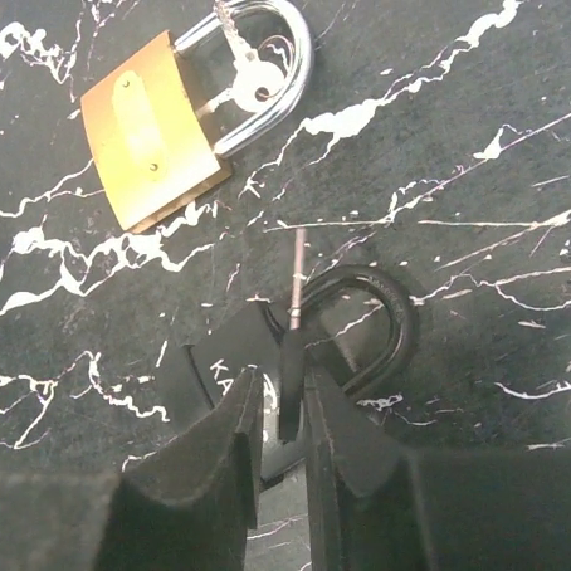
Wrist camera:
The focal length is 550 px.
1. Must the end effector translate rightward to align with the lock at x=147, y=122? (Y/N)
N
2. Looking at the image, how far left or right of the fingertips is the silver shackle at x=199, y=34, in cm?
3.2 centimetres to the left
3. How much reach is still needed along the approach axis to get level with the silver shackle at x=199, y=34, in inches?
5.4 inches
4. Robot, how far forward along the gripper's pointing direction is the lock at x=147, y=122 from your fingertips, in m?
0.111 metres
